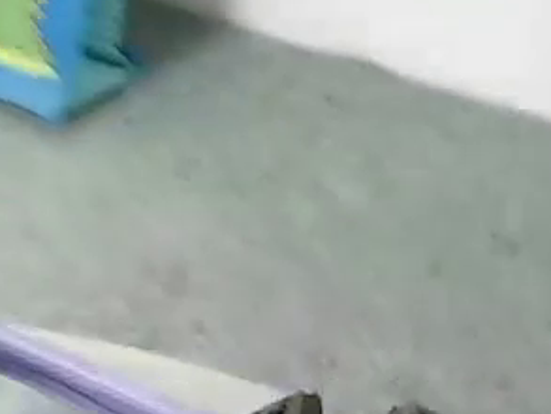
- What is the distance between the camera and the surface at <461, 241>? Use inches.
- 17.6 in.
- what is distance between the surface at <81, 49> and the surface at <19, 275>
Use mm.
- 155 mm.
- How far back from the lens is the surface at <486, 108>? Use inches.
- 20.8 in.
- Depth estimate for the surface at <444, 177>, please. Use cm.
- 48.5 cm.
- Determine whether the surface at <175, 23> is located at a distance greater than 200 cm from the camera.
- No.
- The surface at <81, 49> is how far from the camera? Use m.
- 0.552 m.
